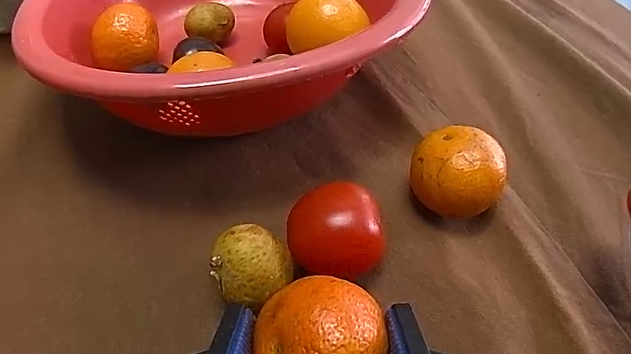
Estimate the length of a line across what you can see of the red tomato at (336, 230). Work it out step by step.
Physical span ~ 3.0 cm
Edge pixels: (287, 230), (382, 230)
Span in the image = 382 - 287 = 95 px
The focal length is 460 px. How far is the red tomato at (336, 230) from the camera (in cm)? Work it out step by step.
Depth = focal length * physical span / span in the image = 460 * 3.0 / 95 = 14.5 cm
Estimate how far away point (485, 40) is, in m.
0.258
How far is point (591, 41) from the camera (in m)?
0.275
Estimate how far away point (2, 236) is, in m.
0.161
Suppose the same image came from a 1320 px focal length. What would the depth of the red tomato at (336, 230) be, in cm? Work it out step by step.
Depth = focal length * physical span / span in the image = 1320 * 3.0 / 95 = 41.7 cm
